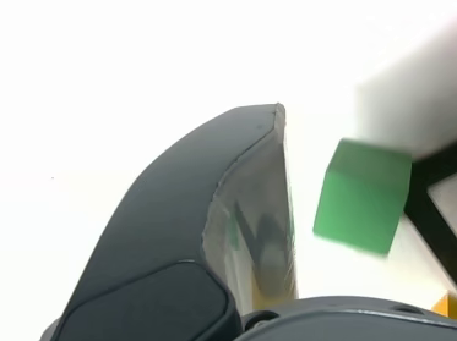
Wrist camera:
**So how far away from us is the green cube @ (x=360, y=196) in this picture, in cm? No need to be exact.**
23 centimeters

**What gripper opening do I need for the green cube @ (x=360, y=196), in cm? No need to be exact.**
4 centimeters

